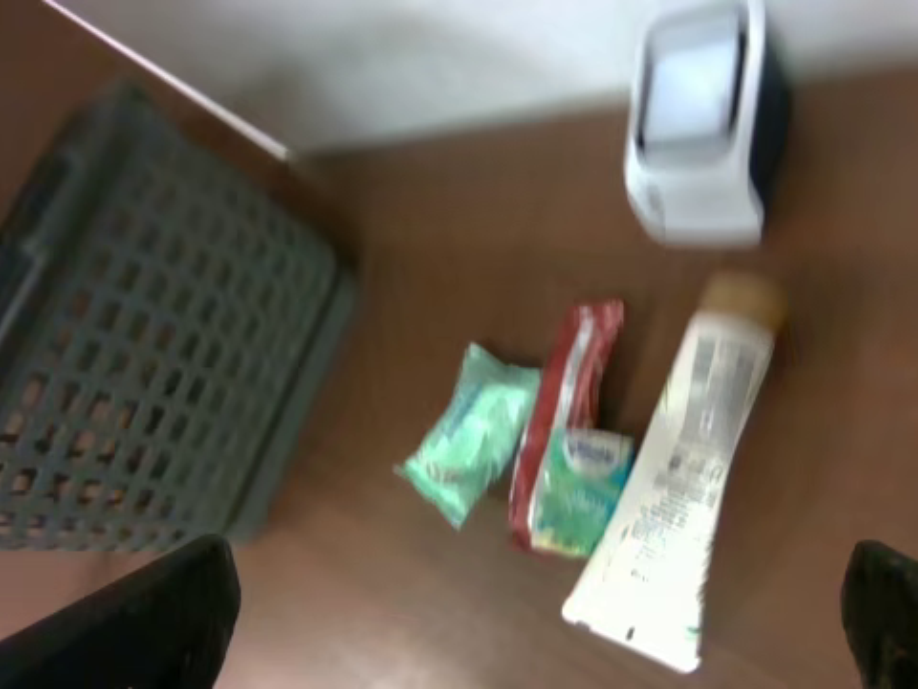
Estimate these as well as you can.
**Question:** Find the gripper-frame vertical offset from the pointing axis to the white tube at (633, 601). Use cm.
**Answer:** Down by 19.9 centimeters

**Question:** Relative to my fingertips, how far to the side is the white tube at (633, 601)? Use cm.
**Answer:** Right by 5.2 centimeters

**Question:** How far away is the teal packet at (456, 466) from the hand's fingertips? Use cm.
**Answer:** Approx. 36.1 centimeters

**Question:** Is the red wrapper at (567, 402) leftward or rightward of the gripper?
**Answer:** Right

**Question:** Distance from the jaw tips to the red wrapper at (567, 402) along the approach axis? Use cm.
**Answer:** Approx. 29.3 centimeters

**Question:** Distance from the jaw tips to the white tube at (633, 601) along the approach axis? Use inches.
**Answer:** Approx. 7.0 inches

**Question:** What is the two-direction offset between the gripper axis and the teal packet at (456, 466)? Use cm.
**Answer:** Left by 6.1 centimeters; down by 19.5 centimeters

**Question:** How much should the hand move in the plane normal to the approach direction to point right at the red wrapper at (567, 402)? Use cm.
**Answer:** Right by 1.8 centimeters; down by 14.0 centimeters

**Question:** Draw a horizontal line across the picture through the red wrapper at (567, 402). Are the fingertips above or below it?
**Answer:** Below

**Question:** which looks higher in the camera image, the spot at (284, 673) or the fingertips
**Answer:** The fingertips

